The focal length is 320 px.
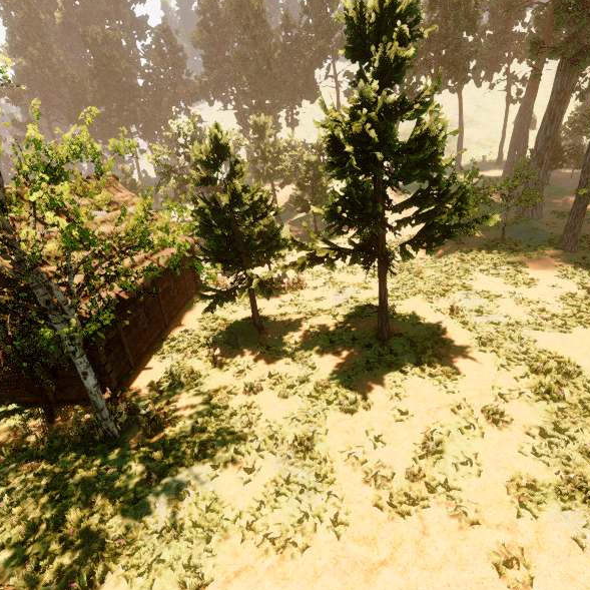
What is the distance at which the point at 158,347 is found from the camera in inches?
624

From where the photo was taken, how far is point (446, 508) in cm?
743

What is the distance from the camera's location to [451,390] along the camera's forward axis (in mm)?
10548

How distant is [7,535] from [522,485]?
12.7 meters

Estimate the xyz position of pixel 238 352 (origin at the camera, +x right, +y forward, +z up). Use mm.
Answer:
(-2497, 14230, -2559)

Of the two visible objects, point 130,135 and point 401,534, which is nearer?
point 401,534

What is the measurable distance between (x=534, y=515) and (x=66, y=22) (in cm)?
9895

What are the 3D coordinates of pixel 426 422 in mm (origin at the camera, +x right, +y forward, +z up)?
(3966, 9618, -3863)

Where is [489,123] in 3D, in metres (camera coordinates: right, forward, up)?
(39.65, 65.58, 34.86)

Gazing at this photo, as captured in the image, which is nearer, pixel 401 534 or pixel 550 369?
pixel 401 534

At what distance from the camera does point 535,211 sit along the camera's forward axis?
2722 centimetres

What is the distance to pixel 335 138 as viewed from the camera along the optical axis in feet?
29.8

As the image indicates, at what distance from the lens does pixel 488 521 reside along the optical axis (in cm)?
702

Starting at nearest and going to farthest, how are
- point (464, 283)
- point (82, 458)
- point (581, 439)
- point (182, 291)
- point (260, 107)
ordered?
1. point (581, 439)
2. point (82, 458)
3. point (464, 283)
4. point (182, 291)
5. point (260, 107)

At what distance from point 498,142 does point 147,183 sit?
249 ft

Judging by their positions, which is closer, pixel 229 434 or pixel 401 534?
pixel 401 534

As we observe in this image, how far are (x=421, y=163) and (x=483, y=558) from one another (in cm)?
1038

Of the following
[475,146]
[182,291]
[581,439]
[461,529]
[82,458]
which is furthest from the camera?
[475,146]

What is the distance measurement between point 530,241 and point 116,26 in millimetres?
73848

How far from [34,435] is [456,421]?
13.9m

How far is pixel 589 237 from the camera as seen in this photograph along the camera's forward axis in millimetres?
22786

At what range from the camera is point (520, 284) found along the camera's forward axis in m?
16.6

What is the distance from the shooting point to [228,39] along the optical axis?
58548 millimetres
